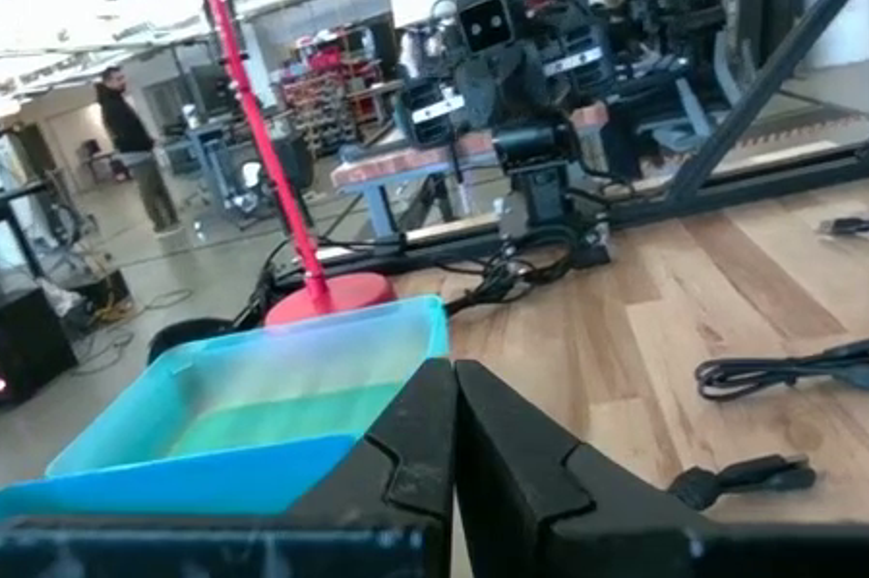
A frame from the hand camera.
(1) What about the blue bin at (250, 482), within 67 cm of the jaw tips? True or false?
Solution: true
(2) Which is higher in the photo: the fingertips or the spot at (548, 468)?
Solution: the fingertips
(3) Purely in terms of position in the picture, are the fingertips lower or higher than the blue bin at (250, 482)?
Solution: higher
